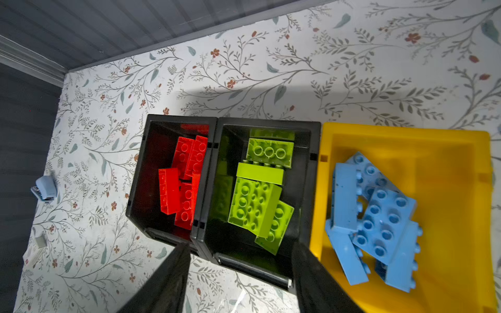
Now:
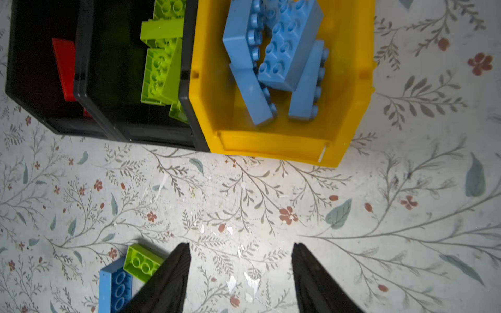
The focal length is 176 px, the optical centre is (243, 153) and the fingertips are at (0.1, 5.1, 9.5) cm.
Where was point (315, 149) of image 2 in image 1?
out of view
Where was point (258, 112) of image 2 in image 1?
[353, 274]
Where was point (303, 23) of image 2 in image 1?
[404, 218]
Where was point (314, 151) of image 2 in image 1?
out of view
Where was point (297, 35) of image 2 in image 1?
[399, 227]
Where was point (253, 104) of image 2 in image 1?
[348, 264]
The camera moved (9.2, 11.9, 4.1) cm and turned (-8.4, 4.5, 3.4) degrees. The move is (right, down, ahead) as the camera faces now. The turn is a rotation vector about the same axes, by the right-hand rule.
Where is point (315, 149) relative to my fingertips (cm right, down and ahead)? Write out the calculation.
Same point in image 1: out of view, so can't triangulate
Depth by eye ~ 14.7 cm
Right of the camera = (x - centre x) * depth / focal length = (315 - 243) * 14.7 / 176 = 6.0 cm
Down from the camera = (y - centre y) * depth / focal length = (149 - 153) * 14.7 / 176 = -0.3 cm
Offset = (right, down, depth) - fingertips = (6.0, -0.3, 14.7) - (0.1, 5.1, 9.5) = (5.9, -5.4, 5.2) cm
Between the fingers? no
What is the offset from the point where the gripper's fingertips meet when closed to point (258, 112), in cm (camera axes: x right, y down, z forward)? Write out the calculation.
Same point in image 1: (353, 274)
Lens distortion: small, but non-square pixels can throw off triangulation
Depth by eye ~ 16.6 cm
Right of the camera ~ 1.4 cm
Down from the camera ~ -3.6 cm
Offset = (right, down, depth) - fingertips = (1.4, -3.6, 16.6) - (0.1, 5.1, 9.5) = (1.3, -8.7, 7.1) cm
Between the fingers? no
